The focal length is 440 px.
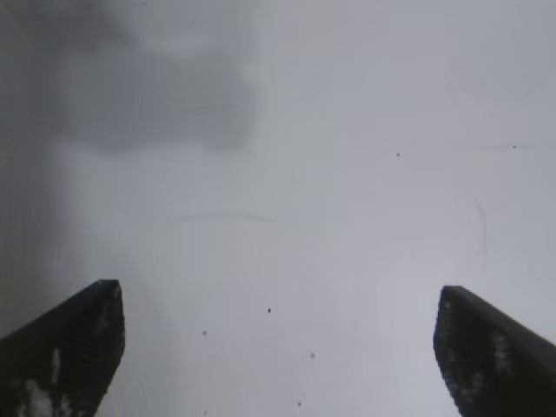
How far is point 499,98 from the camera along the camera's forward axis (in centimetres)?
28.3

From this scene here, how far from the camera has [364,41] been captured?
0.922ft

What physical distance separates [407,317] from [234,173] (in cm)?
14.6

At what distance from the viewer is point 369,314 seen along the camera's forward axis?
0.292 metres

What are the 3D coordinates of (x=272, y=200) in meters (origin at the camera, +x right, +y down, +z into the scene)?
(-0.006, 0.001, 0.287)

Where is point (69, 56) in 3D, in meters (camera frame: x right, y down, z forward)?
(-0.133, -0.089, 0.282)

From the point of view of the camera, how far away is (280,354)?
0.965 ft

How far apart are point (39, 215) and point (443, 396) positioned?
0.287m

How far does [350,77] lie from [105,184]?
170 millimetres

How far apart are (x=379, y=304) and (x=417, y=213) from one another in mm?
64

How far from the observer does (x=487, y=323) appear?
97mm

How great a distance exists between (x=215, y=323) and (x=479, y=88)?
8.91 inches

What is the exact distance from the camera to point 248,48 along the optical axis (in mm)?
282

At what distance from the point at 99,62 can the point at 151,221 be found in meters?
0.105

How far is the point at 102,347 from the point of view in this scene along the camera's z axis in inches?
4.25

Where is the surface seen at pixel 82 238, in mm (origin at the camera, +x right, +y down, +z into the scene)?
(-128, 26, 289)

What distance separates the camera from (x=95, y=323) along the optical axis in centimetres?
10.3

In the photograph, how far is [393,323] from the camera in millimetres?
292
